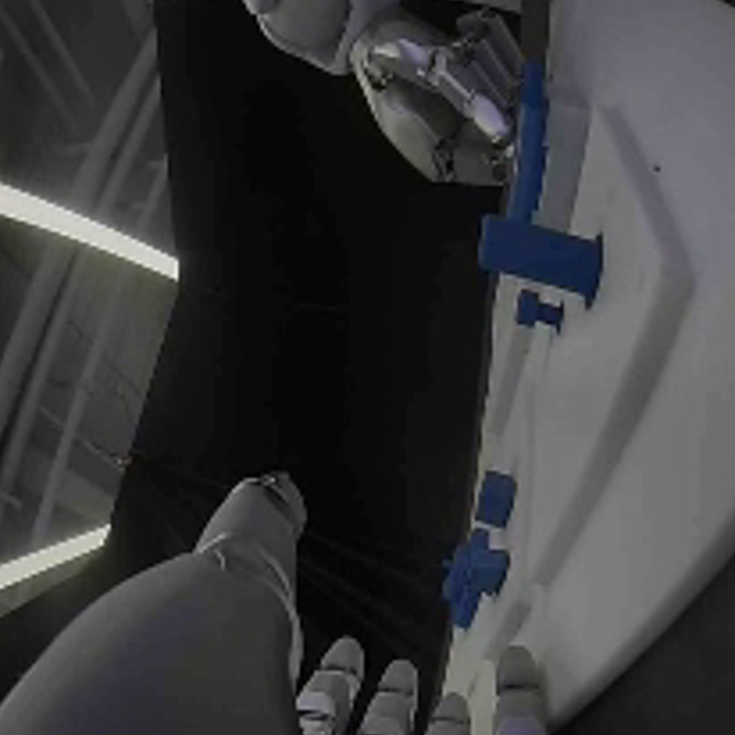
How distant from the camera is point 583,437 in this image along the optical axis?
141 millimetres

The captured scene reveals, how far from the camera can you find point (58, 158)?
2.540 m

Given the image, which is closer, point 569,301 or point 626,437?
point 626,437

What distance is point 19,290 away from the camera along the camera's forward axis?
2211 mm

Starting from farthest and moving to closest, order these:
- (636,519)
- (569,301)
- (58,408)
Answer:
(58,408) > (569,301) > (636,519)

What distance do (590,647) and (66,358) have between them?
8.983ft

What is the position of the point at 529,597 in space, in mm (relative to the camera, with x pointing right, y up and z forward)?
(66, -66, 178)

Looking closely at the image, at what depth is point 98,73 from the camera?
275.5 centimetres

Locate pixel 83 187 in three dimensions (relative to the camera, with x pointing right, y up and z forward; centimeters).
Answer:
(-154.1, 92.8, 246.4)

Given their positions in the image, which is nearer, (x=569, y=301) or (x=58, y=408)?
(x=569, y=301)

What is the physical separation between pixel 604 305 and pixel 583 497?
44 mm

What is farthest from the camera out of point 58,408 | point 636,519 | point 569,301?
point 58,408

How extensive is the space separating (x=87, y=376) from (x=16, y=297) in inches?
21.90

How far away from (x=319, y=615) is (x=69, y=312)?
197.9cm

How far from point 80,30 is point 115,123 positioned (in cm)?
60.5

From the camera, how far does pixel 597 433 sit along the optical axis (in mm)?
128

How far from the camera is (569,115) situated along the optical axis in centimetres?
22.6

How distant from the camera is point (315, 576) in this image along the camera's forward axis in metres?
1.239

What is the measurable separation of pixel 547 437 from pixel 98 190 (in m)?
2.975

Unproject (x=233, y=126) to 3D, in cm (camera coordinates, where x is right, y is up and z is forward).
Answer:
(-38.1, 62.8, 147.9)

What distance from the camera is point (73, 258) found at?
2308 millimetres

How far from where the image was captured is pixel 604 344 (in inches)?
5.34
